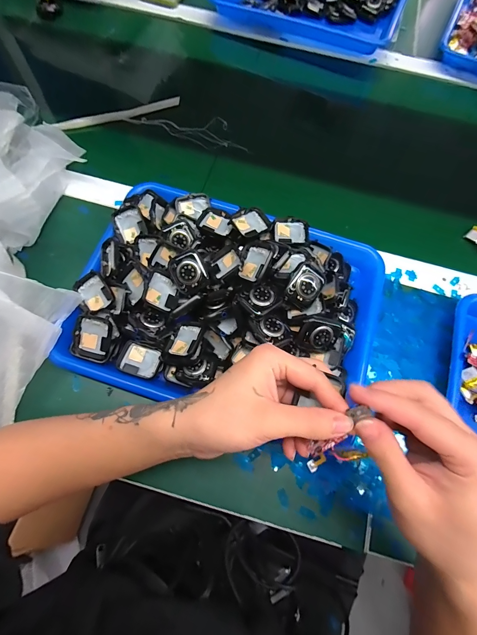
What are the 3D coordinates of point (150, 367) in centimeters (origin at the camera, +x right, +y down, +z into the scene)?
(-9.4, 5.3, 32.0)

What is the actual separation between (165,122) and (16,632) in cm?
59.7

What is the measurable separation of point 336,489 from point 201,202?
35.8 cm

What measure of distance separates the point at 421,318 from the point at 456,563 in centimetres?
25.9

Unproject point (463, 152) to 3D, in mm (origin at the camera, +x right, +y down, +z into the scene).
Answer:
(425, -311, 566)

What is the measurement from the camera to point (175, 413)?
215 mm

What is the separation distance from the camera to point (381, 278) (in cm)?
35.5

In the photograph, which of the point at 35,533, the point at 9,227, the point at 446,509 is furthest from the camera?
the point at 35,533

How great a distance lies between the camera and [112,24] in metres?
0.59

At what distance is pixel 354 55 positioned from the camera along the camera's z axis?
53.5 centimetres

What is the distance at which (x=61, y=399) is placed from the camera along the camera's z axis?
32.6 cm

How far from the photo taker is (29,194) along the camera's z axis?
0.35 meters

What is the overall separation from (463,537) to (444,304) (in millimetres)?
278

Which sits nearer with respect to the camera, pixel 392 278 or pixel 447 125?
pixel 392 278

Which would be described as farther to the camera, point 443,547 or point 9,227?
point 9,227

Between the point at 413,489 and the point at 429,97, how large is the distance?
0.68 meters

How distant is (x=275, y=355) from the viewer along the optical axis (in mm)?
221

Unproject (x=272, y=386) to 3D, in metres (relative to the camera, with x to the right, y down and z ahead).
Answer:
(0.024, 0.050, 0.217)

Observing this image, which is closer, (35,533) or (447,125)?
(447,125)

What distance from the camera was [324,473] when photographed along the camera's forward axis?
0.31m

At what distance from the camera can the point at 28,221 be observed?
370mm

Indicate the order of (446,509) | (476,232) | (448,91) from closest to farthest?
(446,509)
(476,232)
(448,91)

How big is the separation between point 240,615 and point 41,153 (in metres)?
0.56
